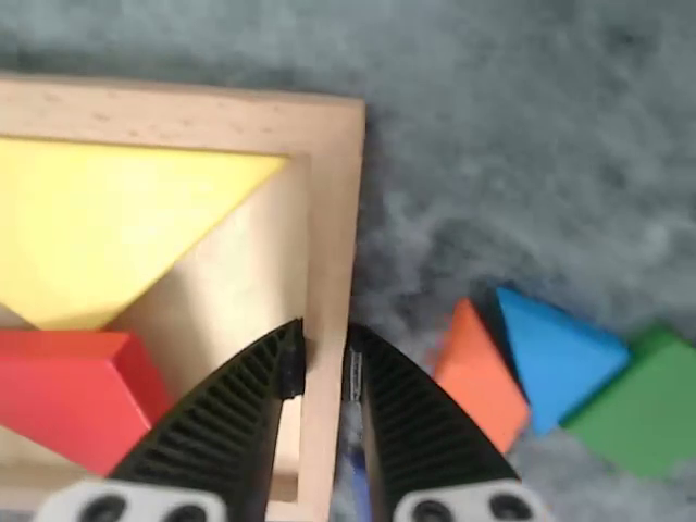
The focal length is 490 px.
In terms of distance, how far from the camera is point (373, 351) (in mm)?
109

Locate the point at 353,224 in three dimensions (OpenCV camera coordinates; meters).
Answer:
(-0.001, -0.007, 0.096)

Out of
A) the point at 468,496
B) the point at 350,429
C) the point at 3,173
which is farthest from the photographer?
the point at 350,429

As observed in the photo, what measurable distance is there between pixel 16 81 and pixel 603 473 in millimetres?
171

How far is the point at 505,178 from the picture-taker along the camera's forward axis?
10.0 cm

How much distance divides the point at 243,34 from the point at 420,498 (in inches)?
3.25

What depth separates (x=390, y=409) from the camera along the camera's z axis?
0.311ft

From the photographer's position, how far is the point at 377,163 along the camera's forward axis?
0.098 meters

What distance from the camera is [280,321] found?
12.0 cm

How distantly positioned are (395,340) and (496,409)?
0.030m

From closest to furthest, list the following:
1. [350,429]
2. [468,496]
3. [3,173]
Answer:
[468,496] < [3,173] < [350,429]

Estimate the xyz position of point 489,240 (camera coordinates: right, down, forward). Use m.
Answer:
(0.028, -0.004, 0.106)

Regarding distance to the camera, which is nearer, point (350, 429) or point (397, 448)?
point (397, 448)

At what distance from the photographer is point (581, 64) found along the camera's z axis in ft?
0.294

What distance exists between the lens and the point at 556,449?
5.50 inches

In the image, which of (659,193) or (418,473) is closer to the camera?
(418,473)

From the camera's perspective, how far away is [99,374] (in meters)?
0.109

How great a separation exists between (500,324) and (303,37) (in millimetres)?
76

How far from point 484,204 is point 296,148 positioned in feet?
0.134

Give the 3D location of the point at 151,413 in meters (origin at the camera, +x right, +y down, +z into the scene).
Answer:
(-0.051, 0.037, 0.120)

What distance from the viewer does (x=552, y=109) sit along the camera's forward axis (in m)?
0.093

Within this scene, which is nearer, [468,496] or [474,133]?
[468,496]

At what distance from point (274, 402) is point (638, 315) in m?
0.086
